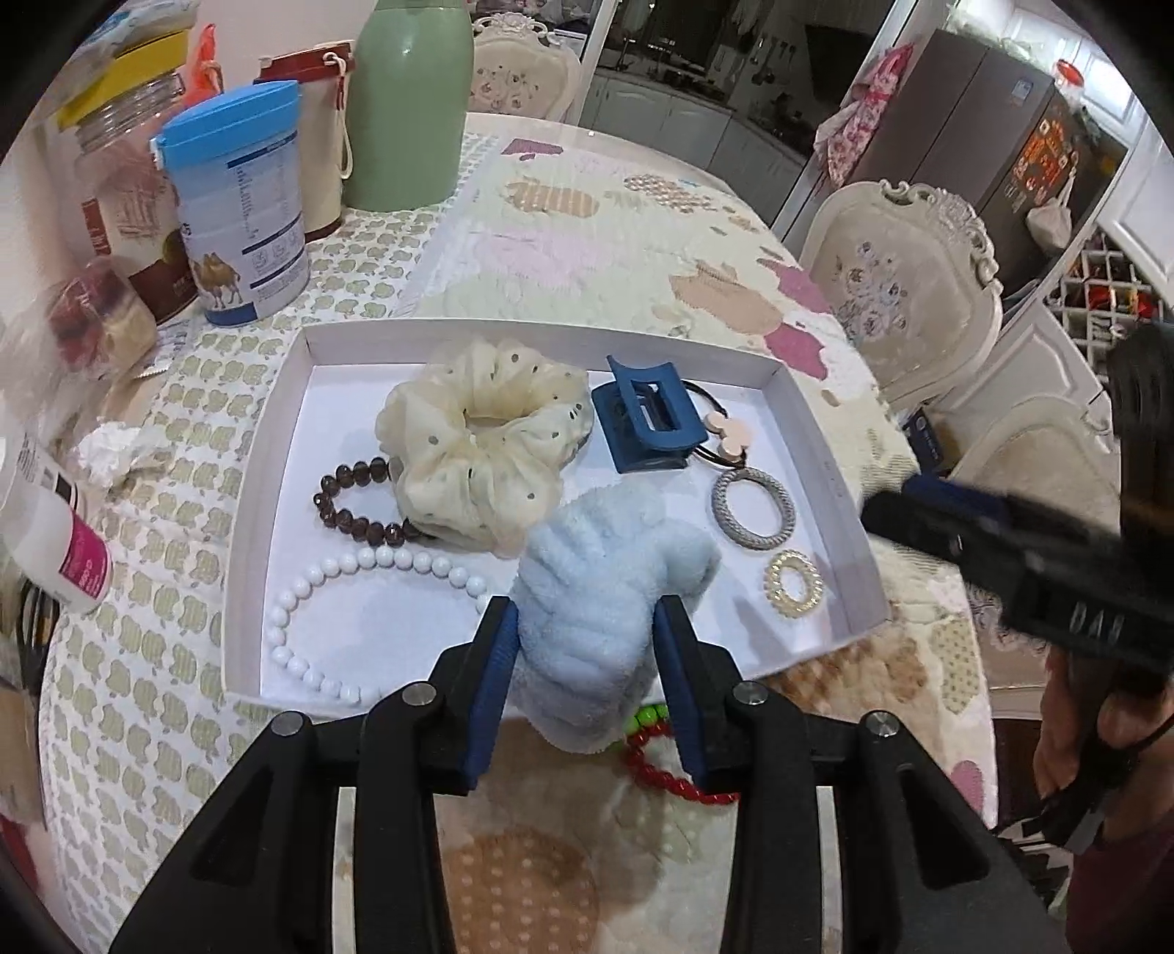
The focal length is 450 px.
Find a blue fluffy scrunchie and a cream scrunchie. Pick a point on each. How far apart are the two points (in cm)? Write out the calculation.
Blue fluffy scrunchie: pixel (609, 594), depth ≈ 10.6 cm
Cream scrunchie: pixel (480, 439), depth ≈ 21.0 cm
Offset across the image ≈ 7.5 cm
Depth offset = 21.0 − 10.6 = 10.4 cm
Distance = √(offset across the image² + depth offset²) = √(7.5² + 10.4²) = 12.8 cm
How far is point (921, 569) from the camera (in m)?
0.291
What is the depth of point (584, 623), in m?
0.103
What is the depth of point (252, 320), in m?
0.250
